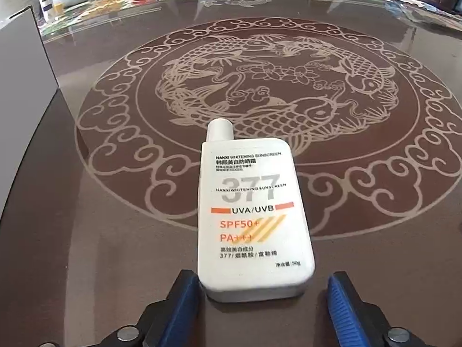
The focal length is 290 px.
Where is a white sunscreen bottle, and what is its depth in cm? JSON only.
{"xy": [251, 216], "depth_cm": 12.8}
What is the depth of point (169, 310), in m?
0.089
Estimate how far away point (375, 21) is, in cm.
36.5
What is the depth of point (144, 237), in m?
0.141
